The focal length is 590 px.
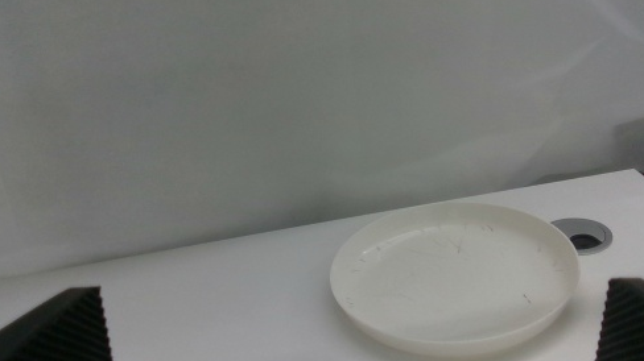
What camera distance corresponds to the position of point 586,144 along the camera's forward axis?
622 mm

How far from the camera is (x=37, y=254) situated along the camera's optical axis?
0.59 metres

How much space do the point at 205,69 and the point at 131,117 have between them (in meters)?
0.08

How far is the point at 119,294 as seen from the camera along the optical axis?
0.53m

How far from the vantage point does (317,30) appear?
52.9 cm

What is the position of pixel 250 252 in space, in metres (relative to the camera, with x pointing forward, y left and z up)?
(0.558, 0.067, -0.067)

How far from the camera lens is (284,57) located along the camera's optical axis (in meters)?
0.54

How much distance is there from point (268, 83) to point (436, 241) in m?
0.21

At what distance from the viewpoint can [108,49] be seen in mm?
515

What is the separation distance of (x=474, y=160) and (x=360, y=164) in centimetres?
11.9

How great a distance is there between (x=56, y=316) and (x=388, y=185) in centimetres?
51.7

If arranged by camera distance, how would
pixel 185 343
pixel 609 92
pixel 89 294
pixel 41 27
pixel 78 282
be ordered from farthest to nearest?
pixel 609 92
pixel 78 282
pixel 41 27
pixel 185 343
pixel 89 294

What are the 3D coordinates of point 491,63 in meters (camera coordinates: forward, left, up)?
(0.567, -0.162, 0.111)

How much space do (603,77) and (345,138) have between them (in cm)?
26.6

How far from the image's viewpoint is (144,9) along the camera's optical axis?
505 mm

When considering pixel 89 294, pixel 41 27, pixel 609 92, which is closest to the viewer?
pixel 89 294

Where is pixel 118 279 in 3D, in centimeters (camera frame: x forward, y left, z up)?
(55.2, 18.7, -9.1)

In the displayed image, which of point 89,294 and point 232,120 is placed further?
point 232,120

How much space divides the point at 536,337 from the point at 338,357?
5.12 inches

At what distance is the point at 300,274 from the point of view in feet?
1.66

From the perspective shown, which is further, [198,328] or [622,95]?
[622,95]

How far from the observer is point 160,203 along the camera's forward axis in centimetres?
58.3

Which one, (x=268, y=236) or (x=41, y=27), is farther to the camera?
(x=268, y=236)
